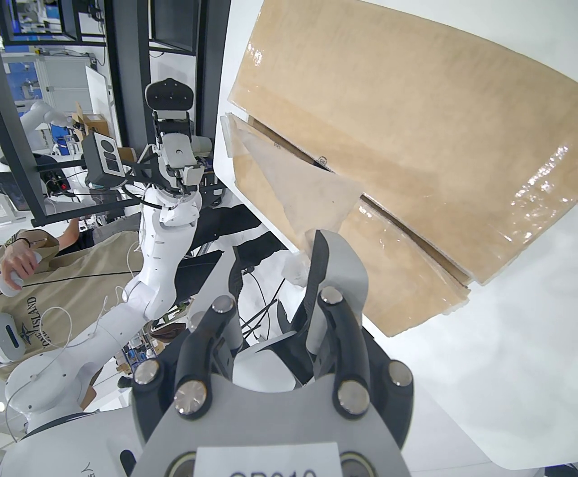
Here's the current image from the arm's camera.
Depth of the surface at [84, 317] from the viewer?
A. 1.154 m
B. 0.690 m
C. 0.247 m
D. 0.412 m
B. 0.690 m

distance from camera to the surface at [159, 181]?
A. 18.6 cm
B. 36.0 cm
B. 36.0 cm

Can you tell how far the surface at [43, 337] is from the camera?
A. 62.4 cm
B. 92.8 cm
A. 62.4 cm

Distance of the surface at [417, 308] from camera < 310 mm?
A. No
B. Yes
B. Yes

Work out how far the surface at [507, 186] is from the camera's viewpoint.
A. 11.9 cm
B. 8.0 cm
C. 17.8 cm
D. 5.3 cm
A. 11.9 cm

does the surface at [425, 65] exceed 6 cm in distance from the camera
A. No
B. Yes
B. Yes

